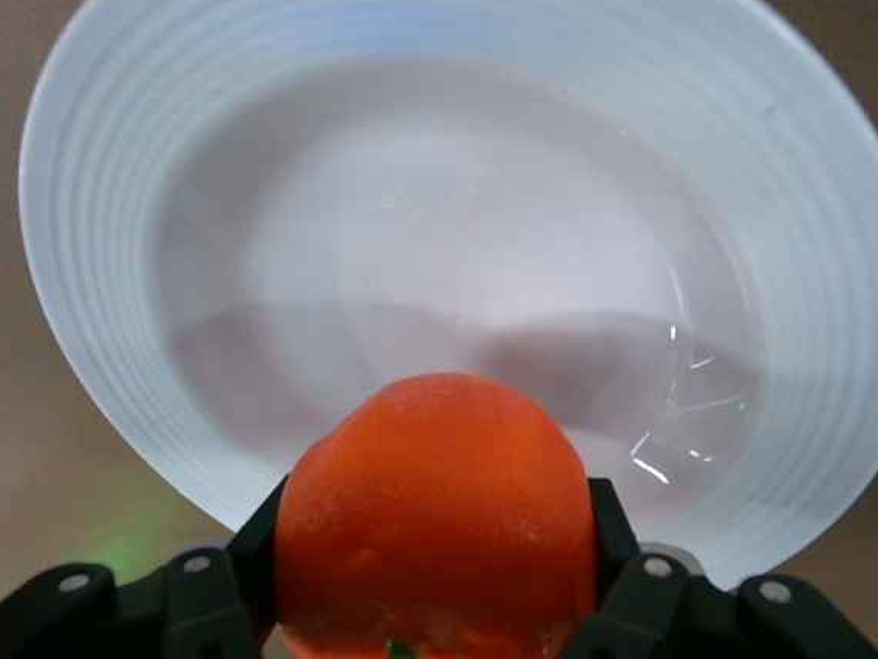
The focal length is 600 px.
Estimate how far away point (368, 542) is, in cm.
11.0
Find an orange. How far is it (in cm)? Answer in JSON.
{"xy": [435, 531], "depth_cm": 11.0}
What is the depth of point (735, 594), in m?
0.109
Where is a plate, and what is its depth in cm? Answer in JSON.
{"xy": [337, 157], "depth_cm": 14.1}
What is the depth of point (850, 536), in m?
0.200
